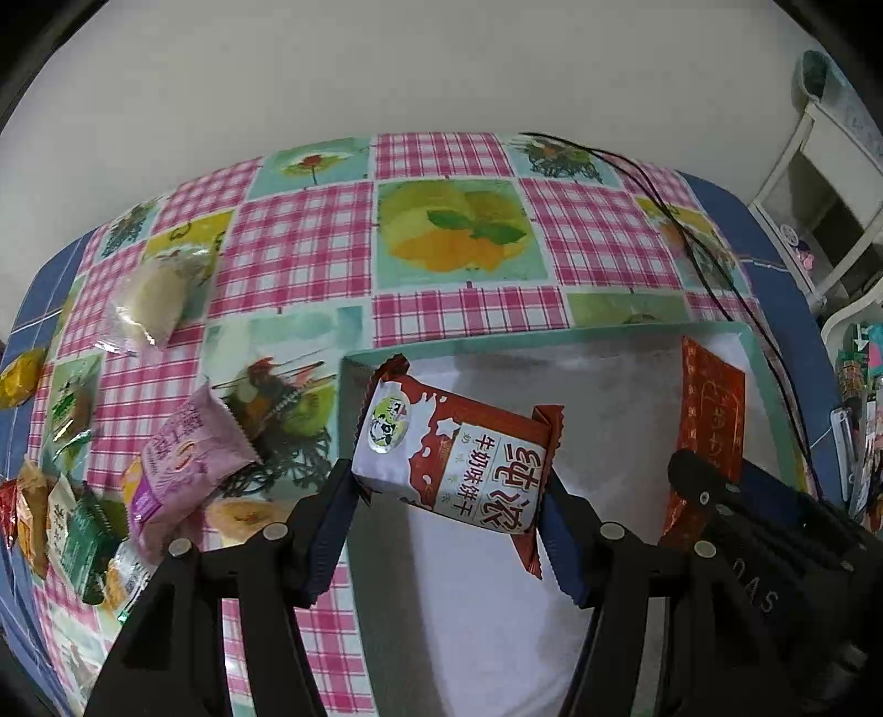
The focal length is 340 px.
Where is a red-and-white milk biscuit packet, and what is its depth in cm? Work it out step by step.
Location: (470, 461)
Edges: (358, 430), (542, 489)
Span in pixels = √((542 - 358)² + (489 - 430)²) = 193 px
Physical span ≈ 6.3 cm
Depth = focal length · physical span / span in pixels = 340 · 6.3 / 193 = 11.1 cm
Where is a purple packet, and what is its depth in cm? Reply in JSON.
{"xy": [200, 444], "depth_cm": 13.3}
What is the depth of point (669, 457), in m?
0.169
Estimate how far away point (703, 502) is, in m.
0.099
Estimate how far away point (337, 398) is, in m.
0.148
